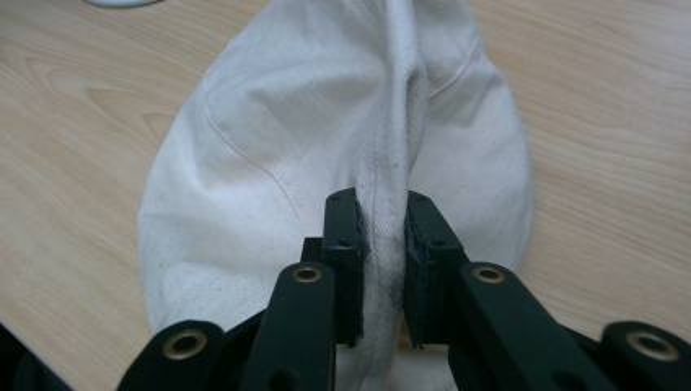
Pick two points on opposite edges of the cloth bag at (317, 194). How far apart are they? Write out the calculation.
Real span ~ 18.5 cm
Opposite edges: (145, 194), (530, 194)
Span in pixels = 530 - 145 = 385 px
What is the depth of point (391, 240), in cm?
9.1
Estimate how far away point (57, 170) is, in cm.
21.7
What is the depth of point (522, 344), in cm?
4.9
